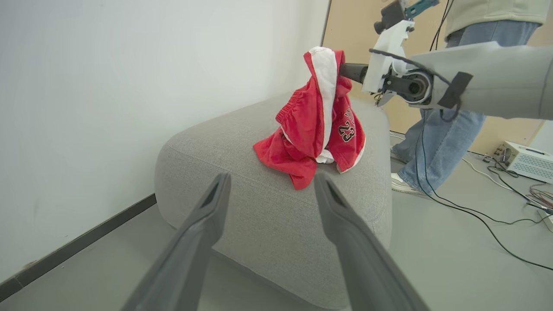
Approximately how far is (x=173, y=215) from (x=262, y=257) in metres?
0.26

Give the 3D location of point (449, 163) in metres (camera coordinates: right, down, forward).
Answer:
(0.761, -0.009, 0.906)

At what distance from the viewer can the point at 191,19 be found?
0.67 meters

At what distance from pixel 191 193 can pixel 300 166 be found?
0.27 m

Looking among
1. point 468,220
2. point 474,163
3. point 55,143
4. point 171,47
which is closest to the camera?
point 55,143

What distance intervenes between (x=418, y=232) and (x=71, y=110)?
3.990 feet

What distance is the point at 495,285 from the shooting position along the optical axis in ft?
2.19

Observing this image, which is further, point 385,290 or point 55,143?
point 55,143

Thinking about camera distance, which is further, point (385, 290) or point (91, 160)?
point (91, 160)

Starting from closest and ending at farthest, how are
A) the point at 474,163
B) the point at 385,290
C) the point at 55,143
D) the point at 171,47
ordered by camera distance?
1. the point at 385,290
2. the point at 55,143
3. the point at 171,47
4. the point at 474,163

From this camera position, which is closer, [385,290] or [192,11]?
[385,290]

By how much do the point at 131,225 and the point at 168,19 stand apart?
0.68 m

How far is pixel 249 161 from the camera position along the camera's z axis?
0.46m

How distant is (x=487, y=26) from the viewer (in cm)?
67.5

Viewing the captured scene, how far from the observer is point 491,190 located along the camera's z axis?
49.34 inches

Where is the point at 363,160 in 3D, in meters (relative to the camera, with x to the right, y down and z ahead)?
(0.213, -0.012, 0.515)

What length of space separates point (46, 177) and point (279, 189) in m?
0.57

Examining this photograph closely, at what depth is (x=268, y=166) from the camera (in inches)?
16.97

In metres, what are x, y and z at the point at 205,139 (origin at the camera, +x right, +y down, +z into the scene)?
(-0.177, -0.064, 0.519)

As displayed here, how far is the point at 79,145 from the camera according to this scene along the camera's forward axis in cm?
52.8

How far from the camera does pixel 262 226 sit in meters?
0.43

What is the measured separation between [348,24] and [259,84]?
3.898 ft

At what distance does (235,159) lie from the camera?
469 millimetres
